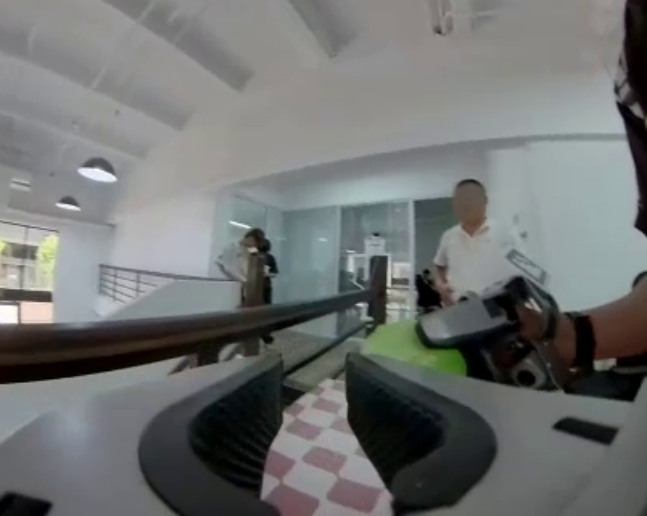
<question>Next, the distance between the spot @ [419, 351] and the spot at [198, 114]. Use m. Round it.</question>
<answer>about 4.8 metres</answer>
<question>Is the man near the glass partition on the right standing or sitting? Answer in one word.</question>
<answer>Standing</answer>
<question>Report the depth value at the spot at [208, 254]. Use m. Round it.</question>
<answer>about 3.3 metres</answer>
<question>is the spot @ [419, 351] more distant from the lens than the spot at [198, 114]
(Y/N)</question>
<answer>N</answer>
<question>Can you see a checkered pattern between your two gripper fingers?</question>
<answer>Yes, there is a pink and white checkered surface between them.</answer>
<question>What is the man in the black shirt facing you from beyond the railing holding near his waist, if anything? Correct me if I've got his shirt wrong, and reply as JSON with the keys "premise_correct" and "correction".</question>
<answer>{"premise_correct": false, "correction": "The man facing you beyond the railing is wearing a white shirt, not a black one."}</answer>
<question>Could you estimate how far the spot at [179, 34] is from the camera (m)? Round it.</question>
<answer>about 1.9 metres</answer>
